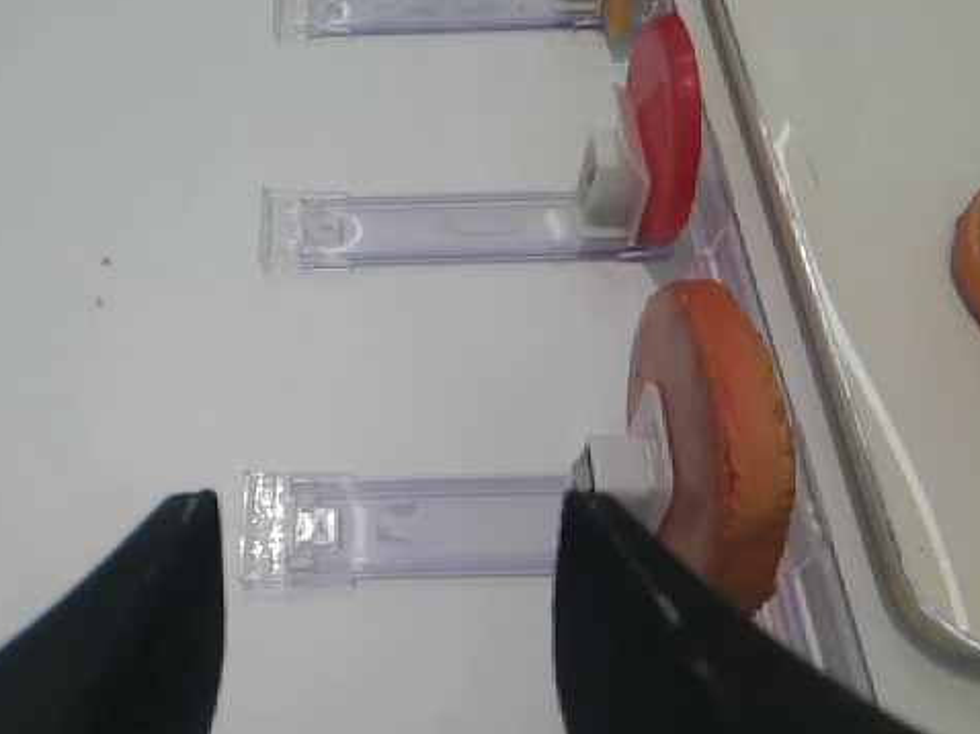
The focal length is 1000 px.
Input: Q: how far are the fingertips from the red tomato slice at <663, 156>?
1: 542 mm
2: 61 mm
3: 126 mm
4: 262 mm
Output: 4: 262 mm
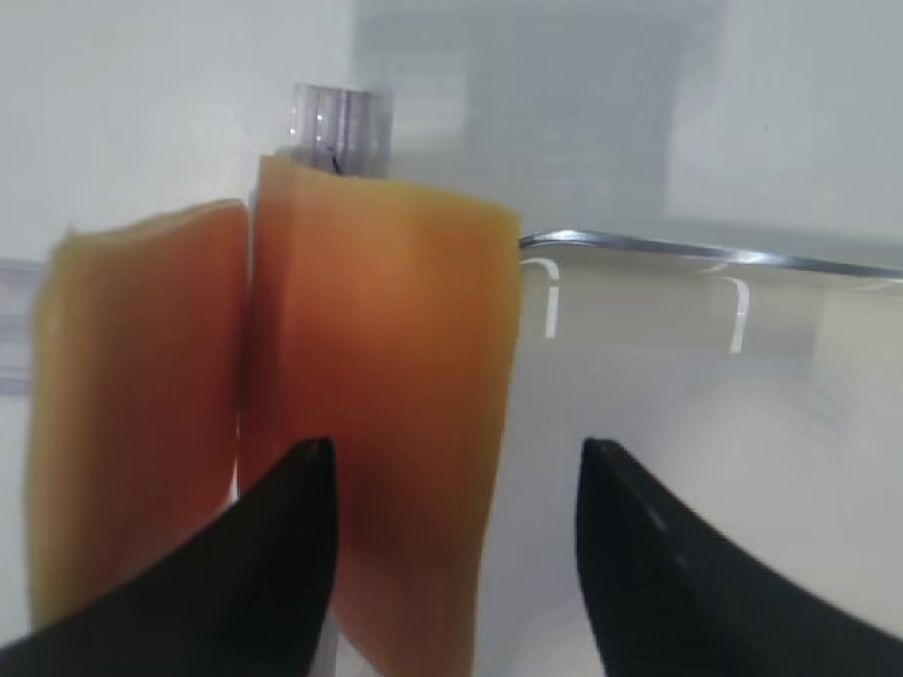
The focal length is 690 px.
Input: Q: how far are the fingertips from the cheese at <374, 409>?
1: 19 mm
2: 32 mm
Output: 1: 19 mm
